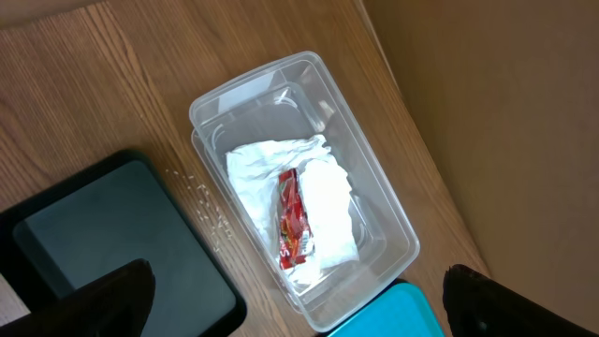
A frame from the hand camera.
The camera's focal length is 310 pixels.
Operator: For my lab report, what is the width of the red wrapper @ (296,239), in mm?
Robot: 37 millimetres
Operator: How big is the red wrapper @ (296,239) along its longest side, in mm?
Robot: 129 millimetres
